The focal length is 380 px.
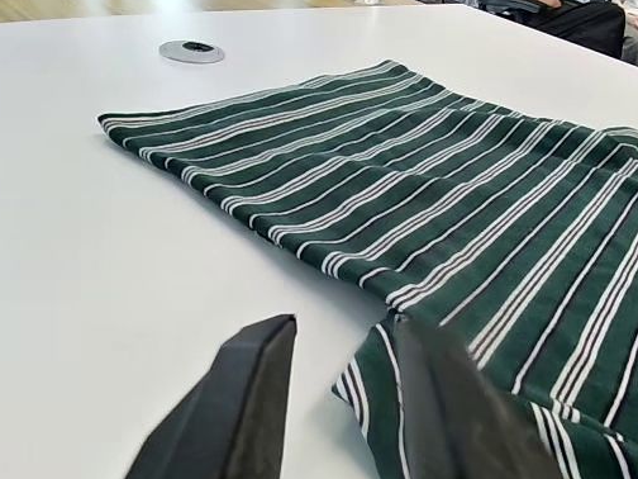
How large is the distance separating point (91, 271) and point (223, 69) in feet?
0.85

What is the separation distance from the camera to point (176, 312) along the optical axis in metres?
0.16

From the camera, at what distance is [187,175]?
0.23 meters

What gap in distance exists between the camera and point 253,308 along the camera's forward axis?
16.8 cm

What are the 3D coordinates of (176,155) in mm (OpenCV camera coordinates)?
(-86, -50, 245)

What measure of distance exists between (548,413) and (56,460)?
0.541ft

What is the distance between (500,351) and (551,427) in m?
0.04

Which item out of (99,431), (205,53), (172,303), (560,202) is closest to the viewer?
(99,431)

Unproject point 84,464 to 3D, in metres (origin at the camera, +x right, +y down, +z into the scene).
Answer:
(-0.071, 0.068, 0.112)

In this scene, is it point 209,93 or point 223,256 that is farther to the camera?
point 209,93

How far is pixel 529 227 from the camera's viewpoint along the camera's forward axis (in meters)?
0.24

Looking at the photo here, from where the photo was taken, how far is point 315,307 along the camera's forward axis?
173 mm

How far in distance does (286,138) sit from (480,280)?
6.58 inches

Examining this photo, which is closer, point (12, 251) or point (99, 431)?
point (99, 431)

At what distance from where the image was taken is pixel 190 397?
0.208 feet

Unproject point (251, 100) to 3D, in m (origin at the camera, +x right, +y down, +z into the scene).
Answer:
(-0.053, -0.108, 0.322)

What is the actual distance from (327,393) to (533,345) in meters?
0.10

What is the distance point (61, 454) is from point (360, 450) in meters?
0.09

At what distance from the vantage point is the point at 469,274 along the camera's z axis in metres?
0.20

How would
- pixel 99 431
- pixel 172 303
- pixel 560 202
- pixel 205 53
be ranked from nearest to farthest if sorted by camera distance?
1. pixel 99 431
2. pixel 172 303
3. pixel 560 202
4. pixel 205 53

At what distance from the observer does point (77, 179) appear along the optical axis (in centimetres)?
22.0

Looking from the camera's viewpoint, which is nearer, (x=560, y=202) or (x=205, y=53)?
(x=560, y=202)

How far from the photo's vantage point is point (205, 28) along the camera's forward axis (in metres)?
0.44
